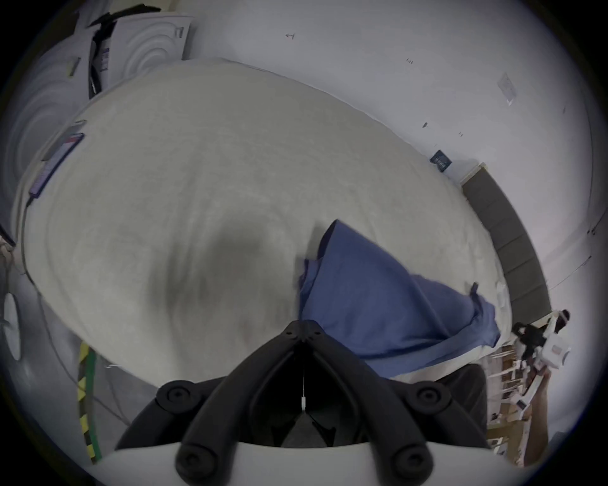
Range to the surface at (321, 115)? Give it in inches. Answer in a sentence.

It's 17.0 in away.

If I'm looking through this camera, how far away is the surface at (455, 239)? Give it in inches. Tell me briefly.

17.4 in or so.

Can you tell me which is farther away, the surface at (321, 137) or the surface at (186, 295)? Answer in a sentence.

The surface at (321, 137) sits farther back.

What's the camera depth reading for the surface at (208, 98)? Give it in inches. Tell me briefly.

Somewhere near 11.2 in.

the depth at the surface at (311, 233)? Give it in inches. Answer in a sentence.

I'd estimate 8.4 in.

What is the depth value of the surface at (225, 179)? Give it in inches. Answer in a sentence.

The camera is 8.0 in from the surface at (225, 179).

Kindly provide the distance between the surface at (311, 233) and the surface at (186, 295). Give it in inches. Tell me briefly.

5.9 in

